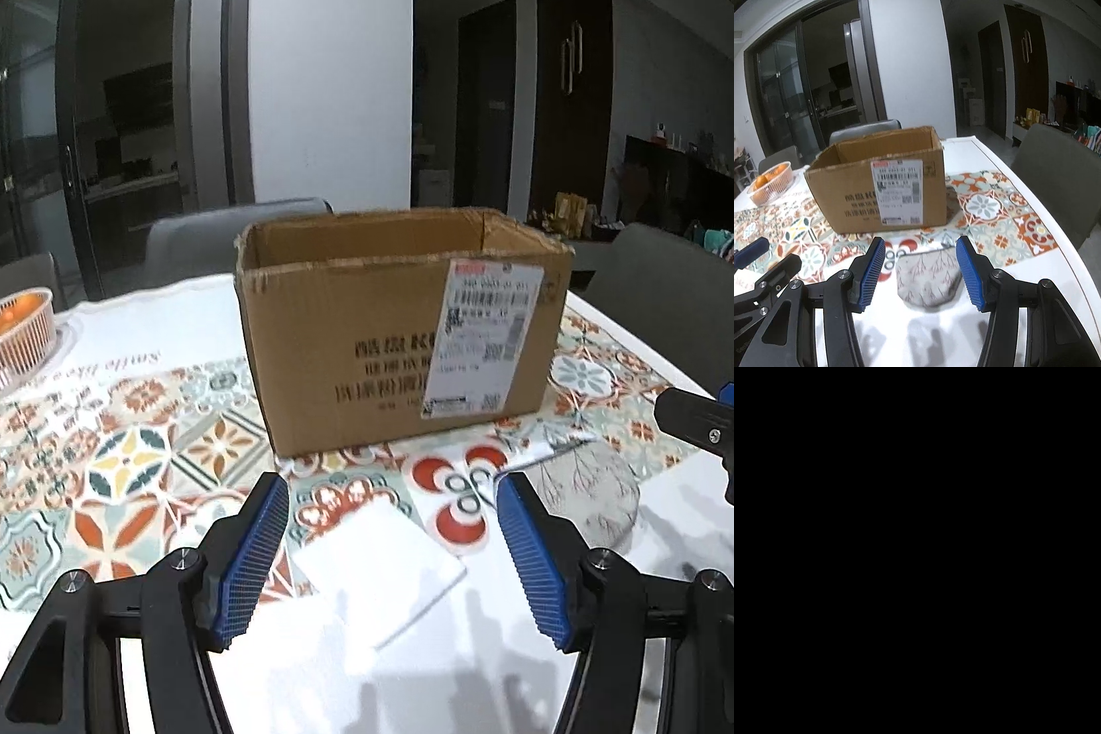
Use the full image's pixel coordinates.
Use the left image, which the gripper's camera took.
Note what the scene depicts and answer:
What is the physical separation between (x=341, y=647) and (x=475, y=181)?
347.6 cm

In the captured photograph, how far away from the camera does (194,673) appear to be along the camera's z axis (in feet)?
0.157

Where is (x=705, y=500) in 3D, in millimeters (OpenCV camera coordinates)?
(276, 110, 235)

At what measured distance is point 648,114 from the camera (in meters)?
2.096

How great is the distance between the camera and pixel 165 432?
0.338 metres

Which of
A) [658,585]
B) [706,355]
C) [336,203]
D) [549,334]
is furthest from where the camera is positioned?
[336,203]

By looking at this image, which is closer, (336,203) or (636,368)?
(636,368)

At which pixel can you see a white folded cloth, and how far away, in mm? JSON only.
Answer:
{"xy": [378, 561], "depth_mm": 231}

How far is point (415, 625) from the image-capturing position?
195 mm

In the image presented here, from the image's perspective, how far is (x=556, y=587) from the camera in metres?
0.068

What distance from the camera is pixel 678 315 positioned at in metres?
0.445

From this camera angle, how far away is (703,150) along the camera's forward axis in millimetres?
2221

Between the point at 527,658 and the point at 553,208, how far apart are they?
108.82 inches

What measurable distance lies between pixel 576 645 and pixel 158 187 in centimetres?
356.3

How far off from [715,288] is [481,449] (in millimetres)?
421

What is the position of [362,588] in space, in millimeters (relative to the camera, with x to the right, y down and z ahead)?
(-4, 131, 216)

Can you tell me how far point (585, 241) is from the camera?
2.158 m

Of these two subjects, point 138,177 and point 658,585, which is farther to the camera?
point 138,177

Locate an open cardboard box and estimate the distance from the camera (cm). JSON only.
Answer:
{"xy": [397, 321], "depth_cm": 26.0}
